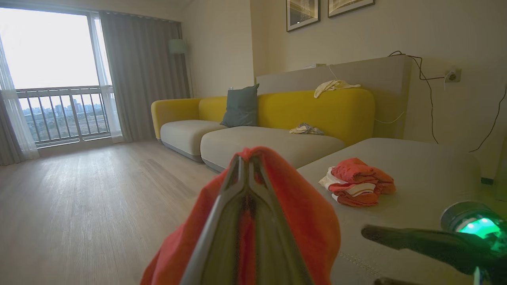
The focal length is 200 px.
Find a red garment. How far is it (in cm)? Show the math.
Pixel: (353, 171)
Opposite edges: (331, 171), (378, 195)
Size in the image = √((378 − 331)² + (195 − 171)²) = 53 px
True size ≈ 13.4 cm
Depth = focal length × true size ÷ size in the image = 200 × 13.4 ÷ 53 = 50.6 cm
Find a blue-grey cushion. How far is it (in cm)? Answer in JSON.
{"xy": [240, 116], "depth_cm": 194.4}
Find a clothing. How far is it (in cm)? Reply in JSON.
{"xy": [335, 84], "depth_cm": 147.2}
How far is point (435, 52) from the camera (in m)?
1.308
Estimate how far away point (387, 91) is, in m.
1.347
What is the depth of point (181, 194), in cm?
136.0
